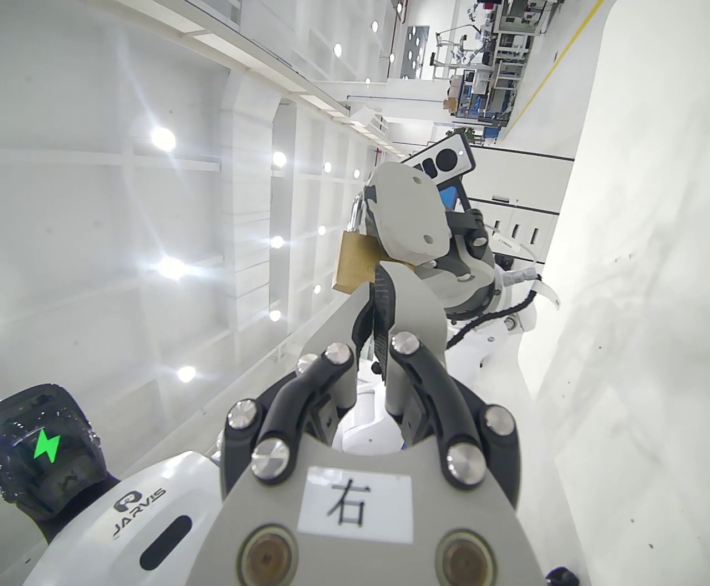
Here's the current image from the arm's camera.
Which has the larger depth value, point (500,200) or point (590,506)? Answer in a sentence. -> Checking point (500,200) against point (590,506), the farther from the camera turns out to be point (500,200).
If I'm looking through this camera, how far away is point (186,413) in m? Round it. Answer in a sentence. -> The z-distance from the camera to point (186,413) is 3.7 meters.
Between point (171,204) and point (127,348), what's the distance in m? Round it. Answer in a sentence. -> Taking depth into account, point (171,204) and point (127,348) are 1.7 meters apart.
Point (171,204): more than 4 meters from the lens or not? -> No
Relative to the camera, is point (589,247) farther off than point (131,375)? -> No
